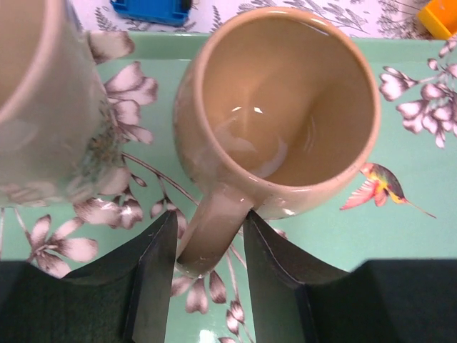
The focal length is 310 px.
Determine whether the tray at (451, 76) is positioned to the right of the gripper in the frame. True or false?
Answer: True
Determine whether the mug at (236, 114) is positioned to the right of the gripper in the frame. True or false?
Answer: True
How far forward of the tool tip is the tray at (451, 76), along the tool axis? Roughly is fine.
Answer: 6 inches
